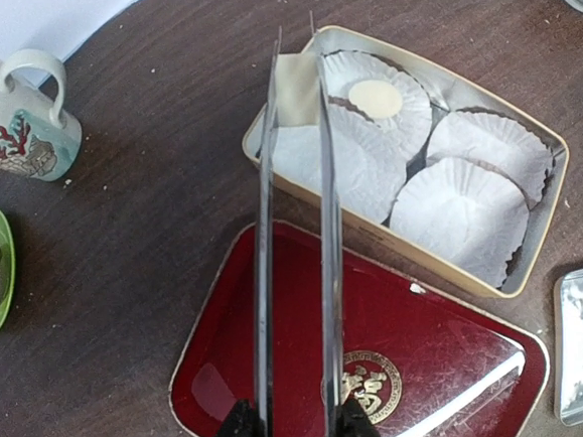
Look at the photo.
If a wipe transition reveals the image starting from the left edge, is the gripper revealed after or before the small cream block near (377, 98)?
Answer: before
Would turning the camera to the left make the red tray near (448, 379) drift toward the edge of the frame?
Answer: yes
